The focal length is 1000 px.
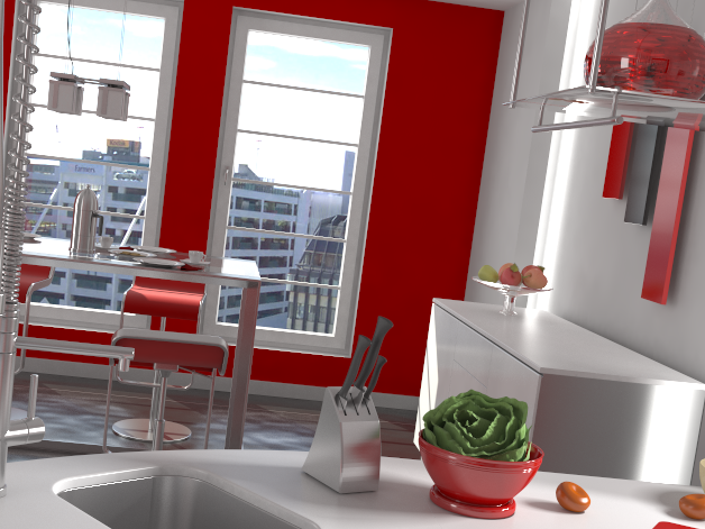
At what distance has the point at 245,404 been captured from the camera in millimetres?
4034

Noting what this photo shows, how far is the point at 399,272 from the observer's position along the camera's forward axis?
21.1 feet

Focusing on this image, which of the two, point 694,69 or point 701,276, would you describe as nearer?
point 694,69

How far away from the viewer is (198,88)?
242 inches

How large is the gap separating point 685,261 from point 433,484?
2.41m

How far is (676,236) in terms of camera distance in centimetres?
400

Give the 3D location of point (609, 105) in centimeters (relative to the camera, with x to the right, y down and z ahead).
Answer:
(44, -27, 174)

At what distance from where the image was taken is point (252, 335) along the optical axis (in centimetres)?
401

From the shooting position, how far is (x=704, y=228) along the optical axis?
3.88m

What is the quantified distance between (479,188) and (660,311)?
7.95 feet

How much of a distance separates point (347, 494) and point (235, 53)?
15.9 feet

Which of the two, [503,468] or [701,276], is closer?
[503,468]

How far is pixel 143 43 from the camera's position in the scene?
20.4 ft

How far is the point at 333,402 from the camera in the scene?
182 centimetres

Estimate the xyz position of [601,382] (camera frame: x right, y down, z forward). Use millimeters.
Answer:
(869, 413, 3516)

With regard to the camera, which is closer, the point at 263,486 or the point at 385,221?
the point at 263,486

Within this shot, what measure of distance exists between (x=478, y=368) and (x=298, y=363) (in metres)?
2.34

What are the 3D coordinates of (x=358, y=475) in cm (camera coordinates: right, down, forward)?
(1, 39, 181)

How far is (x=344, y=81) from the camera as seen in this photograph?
6386 millimetres

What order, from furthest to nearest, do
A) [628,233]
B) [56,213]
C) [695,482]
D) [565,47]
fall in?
[56,213], [565,47], [628,233], [695,482]

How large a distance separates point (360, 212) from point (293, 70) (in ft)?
3.29

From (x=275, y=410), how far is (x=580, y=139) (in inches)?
93.6

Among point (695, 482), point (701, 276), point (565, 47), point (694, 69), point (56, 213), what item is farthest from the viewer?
point (56, 213)
